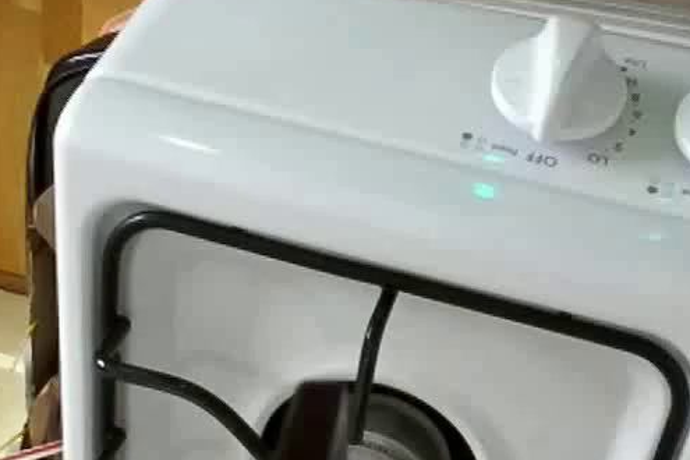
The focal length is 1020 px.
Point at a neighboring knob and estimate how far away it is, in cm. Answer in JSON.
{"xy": [555, 77], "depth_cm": 36.0}
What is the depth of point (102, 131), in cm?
37.7
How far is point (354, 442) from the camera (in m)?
0.43
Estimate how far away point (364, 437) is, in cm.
43.2
